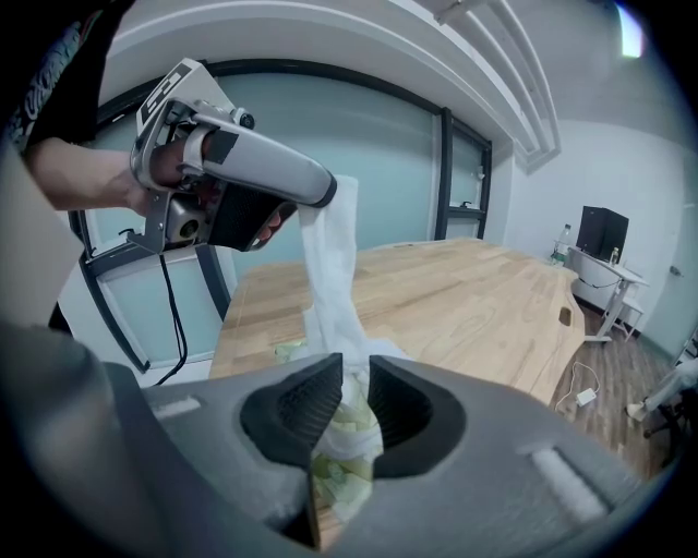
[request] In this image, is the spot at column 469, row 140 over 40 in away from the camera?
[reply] Yes.
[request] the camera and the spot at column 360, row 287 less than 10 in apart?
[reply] No.
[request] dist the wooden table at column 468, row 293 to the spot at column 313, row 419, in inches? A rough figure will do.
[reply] 17 in.
